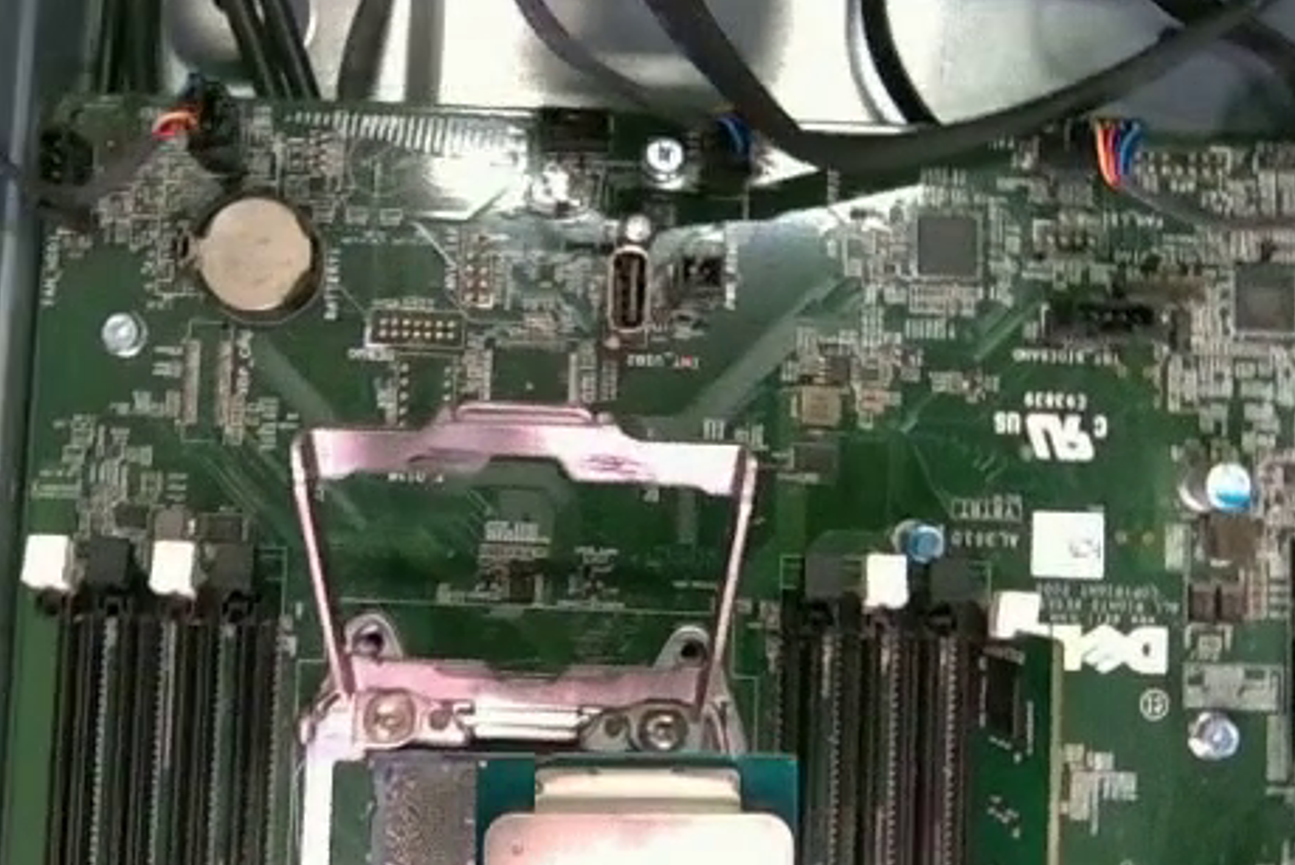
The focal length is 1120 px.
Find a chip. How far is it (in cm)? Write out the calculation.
Location: (1265, 291)
Edges: (1266, 263), (1266, 333)
Apparent size = 333 - 263 = 70 px
Actual size ≈ 1.3 cm
Distance from the camera = focal length · actual size / apparent size = 1120 · 1.3 / 70 = 20.8 cm
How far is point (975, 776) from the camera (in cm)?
18.7
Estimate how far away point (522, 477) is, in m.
0.194
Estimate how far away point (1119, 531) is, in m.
0.198
